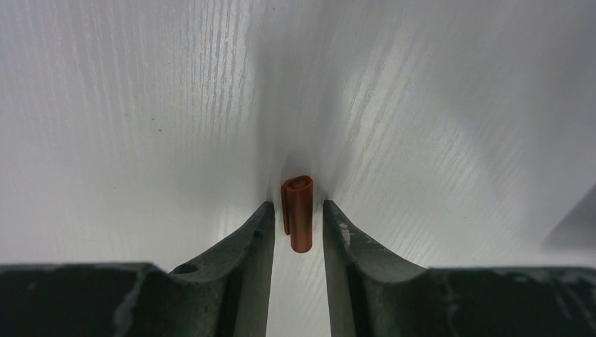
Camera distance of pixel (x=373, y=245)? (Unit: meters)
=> 0.091 m
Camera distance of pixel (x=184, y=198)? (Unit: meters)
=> 0.146 m
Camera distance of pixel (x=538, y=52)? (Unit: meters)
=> 0.109 m
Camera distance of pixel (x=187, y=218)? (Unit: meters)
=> 0.154 m
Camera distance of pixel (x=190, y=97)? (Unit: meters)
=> 0.119 m
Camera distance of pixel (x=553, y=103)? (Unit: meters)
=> 0.119 m
